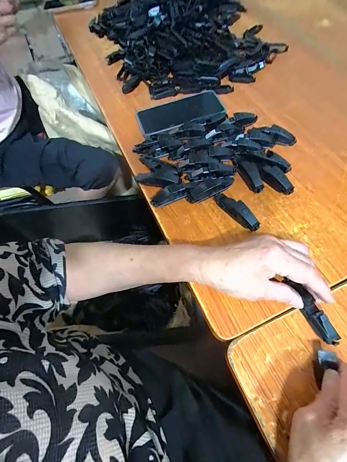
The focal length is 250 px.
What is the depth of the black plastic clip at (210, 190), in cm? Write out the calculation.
Edge pixels: (187, 200), (231, 176)
True span across the view: about 7.9 cm
Span in the image = sqrt((231 - 187)^2 + (200 - 176)^2) = 50 px
Distance from the camera = focal length * true span / span in the image = 250 * 7.9 / 50 = 39.5 cm
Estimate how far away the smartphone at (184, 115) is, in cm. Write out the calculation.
Edge pixels: (138, 125), (219, 99)
True span across the view: about 16.6 cm
Span in the image = sqrt((219 - 138)^2 + (125 - 99)^2) = 85 px
Distance from the camera = focal length * true span / span in the image = 250 * 16.6 / 85 = 48.8 cm
